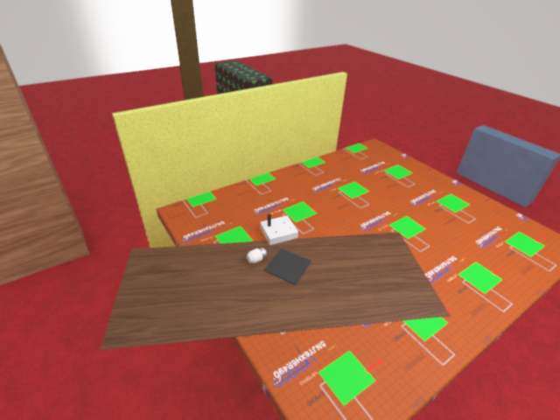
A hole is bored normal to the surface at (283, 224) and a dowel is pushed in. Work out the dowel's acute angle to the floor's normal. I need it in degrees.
approx. 0°
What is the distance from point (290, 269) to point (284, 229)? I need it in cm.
approx. 10.4 cm
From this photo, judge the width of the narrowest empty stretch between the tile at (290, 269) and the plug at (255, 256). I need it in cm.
approx. 1.4 cm
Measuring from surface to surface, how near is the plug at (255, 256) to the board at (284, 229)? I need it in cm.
approx. 3.0 cm
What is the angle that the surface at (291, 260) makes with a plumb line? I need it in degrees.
approx. 90°
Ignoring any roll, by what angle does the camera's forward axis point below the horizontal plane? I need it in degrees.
approx. 38°
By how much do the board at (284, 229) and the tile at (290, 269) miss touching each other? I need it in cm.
approx. 2.0 cm
